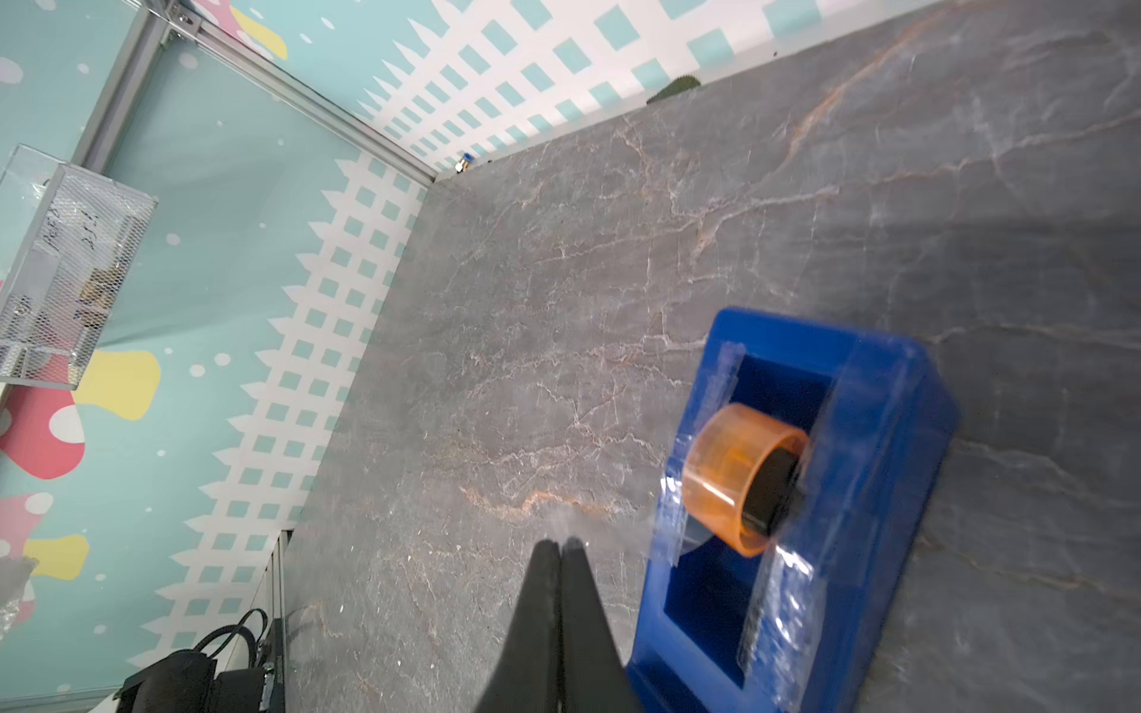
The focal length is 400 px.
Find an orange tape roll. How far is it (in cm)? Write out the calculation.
Position in the image: (743, 439)
Endpoints: (713, 532), (762, 413)
Size in pixels = sqrt((762 - 713)^2 + (532 - 413)^2) = 129 px
Real size: about 4.0 cm
Distance = focal length * real size / size in pixels = 400 * 4.0 / 129 = 12.4 cm
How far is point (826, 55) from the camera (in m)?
0.22
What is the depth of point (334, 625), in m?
0.47
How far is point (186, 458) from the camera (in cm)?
69.8
